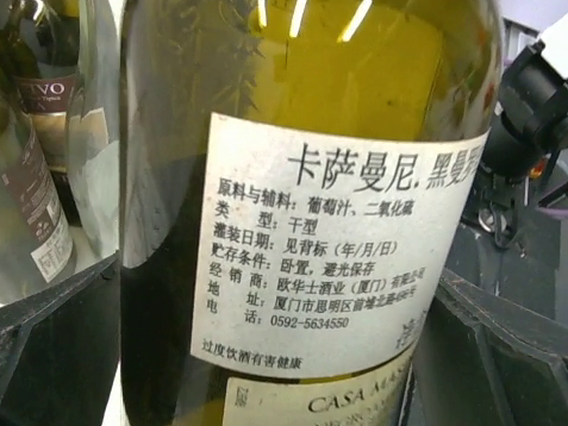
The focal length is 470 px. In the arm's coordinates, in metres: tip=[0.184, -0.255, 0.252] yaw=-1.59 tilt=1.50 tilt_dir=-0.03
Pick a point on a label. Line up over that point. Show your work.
Label: at (328, 231)
Spot straight below the gripper: (267, 265)
Error right in the picture ≈ 0.001 m
Error up in the picture ≈ -0.033 m (as if seen from straight overhead; perspective puts the point's pixel above the landing spot)
Picture right, in the arm's axes = (cos(yaw), sin(yaw)) = (cos(-1.59), sin(-1.59)) = (-0.019, -1.000)
Picture up, in the arm's axes = (-sin(yaw), cos(yaw)) = (1.000, -0.019)
Move = error right · picture right + error up · picture up = 0.001 · (-0.019, -1.000) + (-0.033) · (1.000, -0.019) = (-0.033, 0.000) m
Target = tip + move = (0.184, -0.255) + (-0.033, 0.000) = (0.151, -0.255) m
Length of the move = √((-0.033)² + 0.000²) = 0.033 m
Already lined up (within 0.02 m)? 0.033 ≥ 0.02, so no
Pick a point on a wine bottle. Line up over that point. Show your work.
Wine bottle: at (24, 1)
Spot straight below the gripper: (267, 265)
Error right in the picture ≈ -0.129 m
Error up in the picture ≈ 0.154 m
Picture right, in the arm's axes = (cos(yaw), sin(yaw)) = (cos(-1.59), sin(-1.59)) = (-0.019, -1.000)
Picture up, in the arm's axes = (-sin(yaw), cos(yaw)) = (1.000, -0.019)
Move = error right · picture right + error up · picture up = -0.129 · (-0.019, -1.000) + 0.154 · (1.000, -0.019) = (0.156, 0.126) m
Target = tip + move = (0.184, -0.255) + (0.156, 0.126) = (0.340, -0.129) m
Length of the move = √(0.156² + 0.126²) = 0.201 m
Already lined up (within 0.02 m)? 0.201 ≥ 0.02, so no
